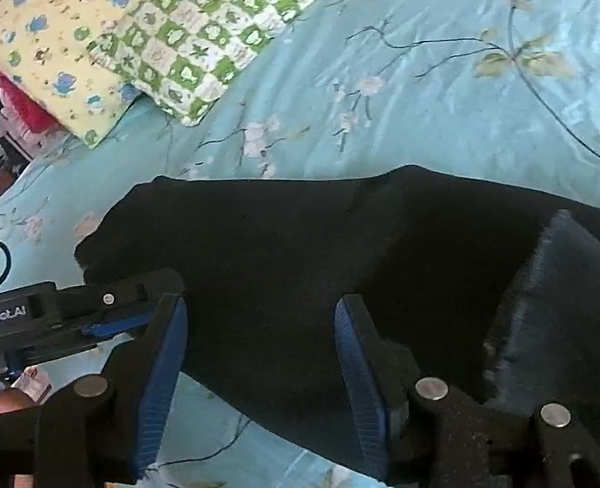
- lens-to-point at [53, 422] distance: 6.6 cm
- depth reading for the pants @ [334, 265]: 24.1 cm
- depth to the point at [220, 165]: 43.1 cm
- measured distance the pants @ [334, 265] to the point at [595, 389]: 15.7 cm
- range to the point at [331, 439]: 18.7 cm
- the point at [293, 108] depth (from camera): 42.1 cm
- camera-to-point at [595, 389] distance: 10.8 cm
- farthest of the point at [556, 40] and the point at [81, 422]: The point at [556, 40]
